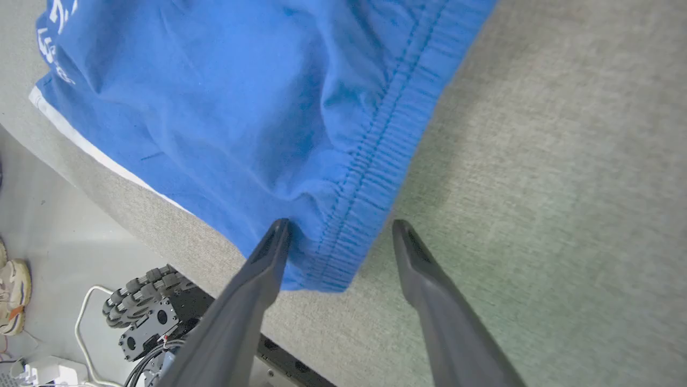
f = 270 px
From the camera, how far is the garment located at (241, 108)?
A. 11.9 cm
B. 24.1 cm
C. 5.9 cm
A
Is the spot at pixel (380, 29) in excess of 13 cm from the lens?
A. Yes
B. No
B
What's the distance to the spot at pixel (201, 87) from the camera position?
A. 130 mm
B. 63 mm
A
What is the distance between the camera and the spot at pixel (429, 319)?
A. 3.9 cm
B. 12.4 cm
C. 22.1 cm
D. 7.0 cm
D
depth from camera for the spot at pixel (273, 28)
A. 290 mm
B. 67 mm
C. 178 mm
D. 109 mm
D
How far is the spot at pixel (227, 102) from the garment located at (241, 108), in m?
0.011 m
